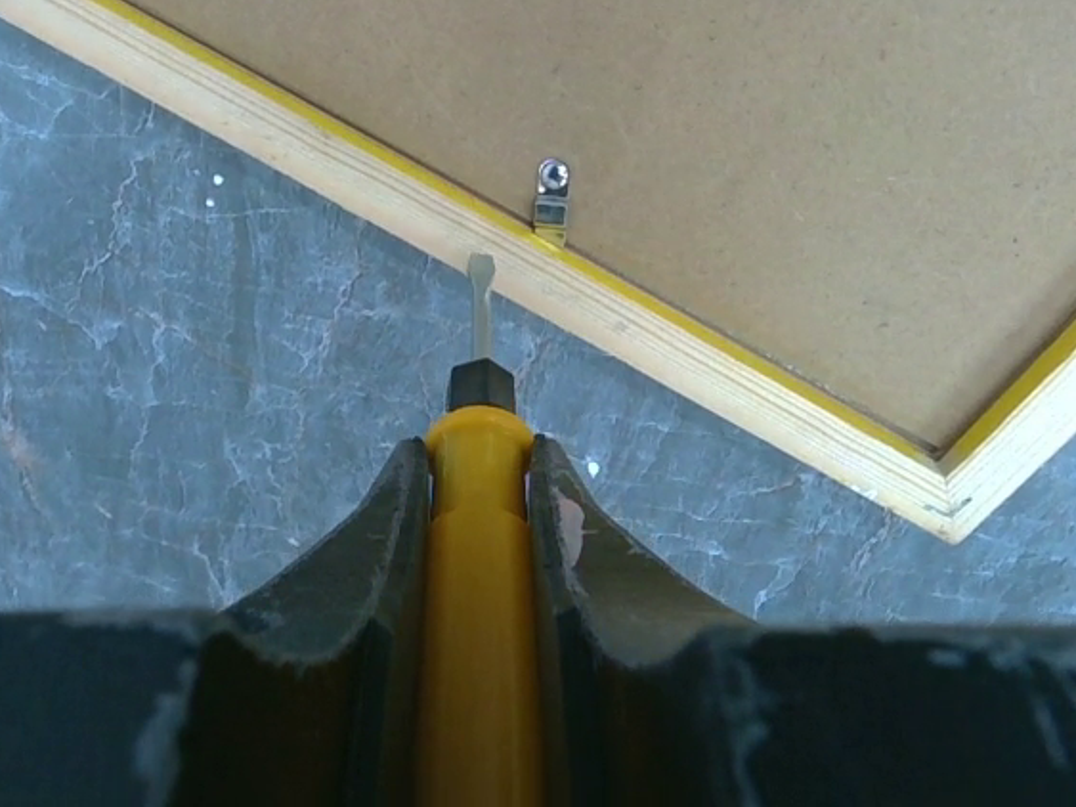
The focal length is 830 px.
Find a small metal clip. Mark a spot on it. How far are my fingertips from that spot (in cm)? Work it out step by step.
Where the fingertips would meet: pixel (482, 454), depth ~ 14.9 cm
Small metal clip: pixel (549, 213), depth ~ 20.0 cm
Ahead = object depth - fingertip depth = 20.0 - 14.9 = 5.1 cm
Right of the fingertips ~ 1.6 cm
Down from the fingertips ~ -5.2 cm
Distance = sqrt(ahead**2 + right**2 + down**2) = sqrt(5.1**2 + 1.6**2 + (-5.2)**2) = 7.5 cm
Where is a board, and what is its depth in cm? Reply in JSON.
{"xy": [887, 104], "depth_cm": 17.5}
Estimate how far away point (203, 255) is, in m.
0.238
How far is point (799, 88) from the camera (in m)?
0.177
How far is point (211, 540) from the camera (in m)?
0.286
